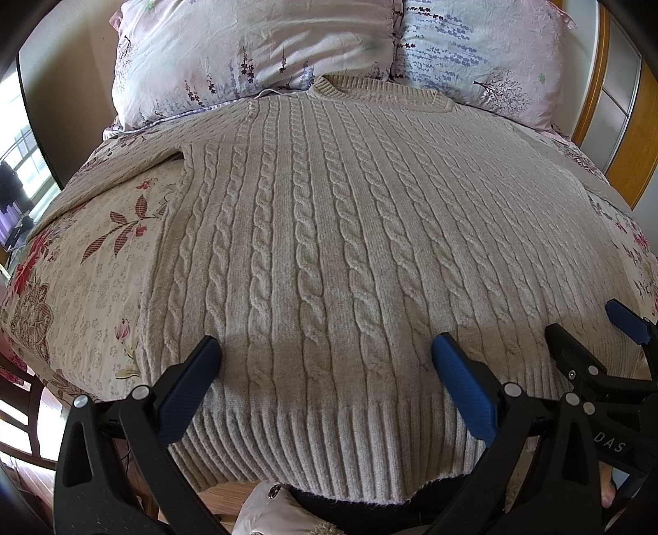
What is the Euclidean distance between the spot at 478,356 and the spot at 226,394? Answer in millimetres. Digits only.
122
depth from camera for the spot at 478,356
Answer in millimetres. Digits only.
105
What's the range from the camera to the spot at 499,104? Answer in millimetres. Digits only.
333
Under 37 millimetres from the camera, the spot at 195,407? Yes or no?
No
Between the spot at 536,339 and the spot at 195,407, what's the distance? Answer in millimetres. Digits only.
175
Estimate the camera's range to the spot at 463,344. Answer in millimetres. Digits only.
109
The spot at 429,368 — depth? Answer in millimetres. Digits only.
104
